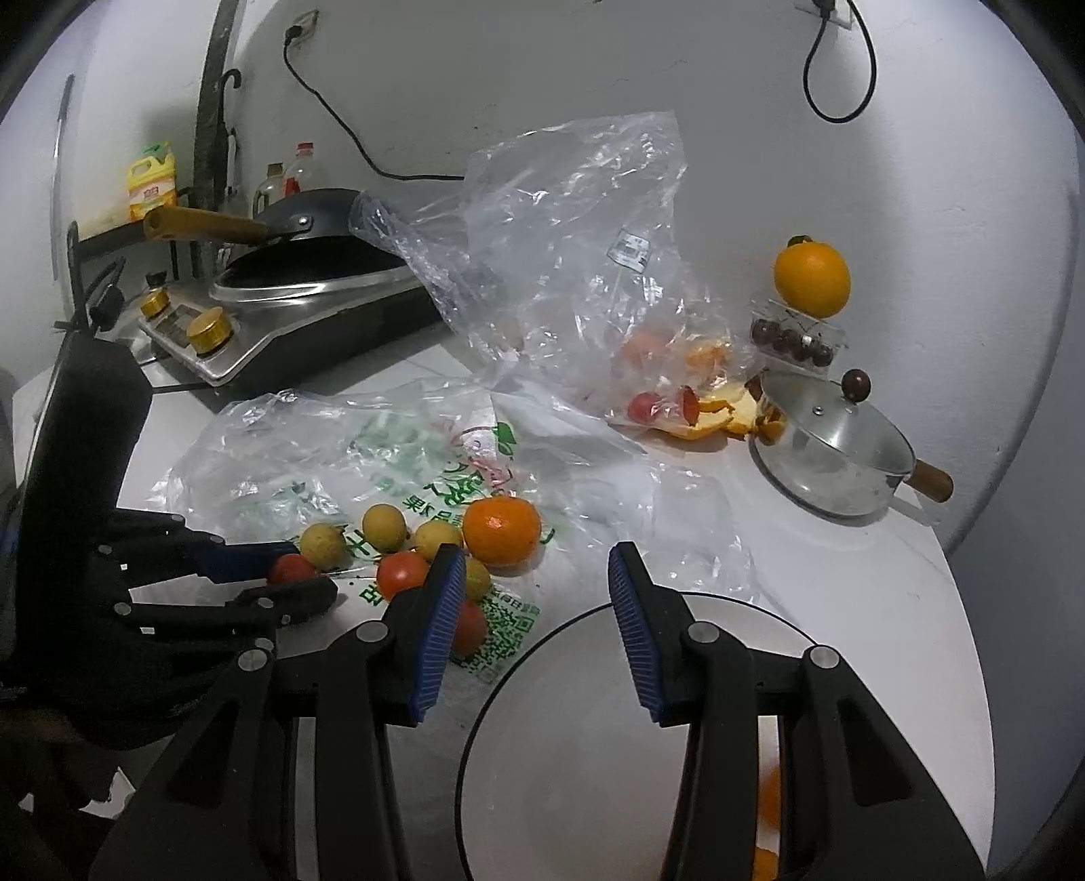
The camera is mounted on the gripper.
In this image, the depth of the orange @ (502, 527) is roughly 20.4 cm.
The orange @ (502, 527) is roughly 4.0 cm across.
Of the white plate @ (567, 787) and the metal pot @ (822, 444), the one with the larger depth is the metal pot.
